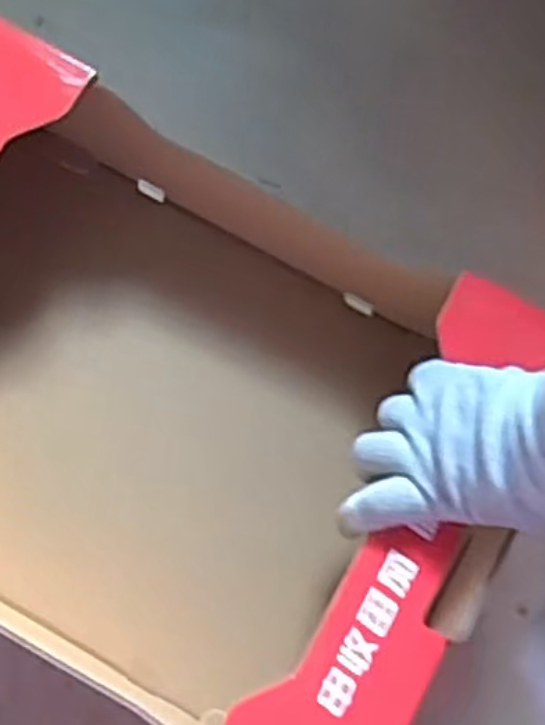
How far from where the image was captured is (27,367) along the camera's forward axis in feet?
1.869

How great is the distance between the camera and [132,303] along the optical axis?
595mm

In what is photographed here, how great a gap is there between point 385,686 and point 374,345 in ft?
0.745

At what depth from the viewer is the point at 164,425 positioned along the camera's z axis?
0.575 metres

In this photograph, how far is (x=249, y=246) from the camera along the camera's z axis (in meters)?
0.613

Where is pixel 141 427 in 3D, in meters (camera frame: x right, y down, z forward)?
(-0.083, 0.041, 0.573)

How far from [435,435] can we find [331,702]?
0.471 feet

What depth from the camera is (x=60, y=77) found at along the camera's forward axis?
1.725ft

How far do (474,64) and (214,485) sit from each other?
1.524 feet

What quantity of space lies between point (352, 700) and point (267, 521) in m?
0.137

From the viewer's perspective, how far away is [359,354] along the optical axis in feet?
1.993

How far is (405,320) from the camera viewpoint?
0.609m

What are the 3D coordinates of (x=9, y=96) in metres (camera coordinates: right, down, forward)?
(-0.147, -0.147, 0.514)

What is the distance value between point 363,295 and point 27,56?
9.84 inches

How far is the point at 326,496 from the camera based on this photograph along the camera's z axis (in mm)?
570

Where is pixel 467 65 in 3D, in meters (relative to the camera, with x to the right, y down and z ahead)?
(0.162, -0.250, 0.829)

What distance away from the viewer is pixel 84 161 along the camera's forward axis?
0.612m

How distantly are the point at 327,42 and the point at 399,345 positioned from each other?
0.321 metres
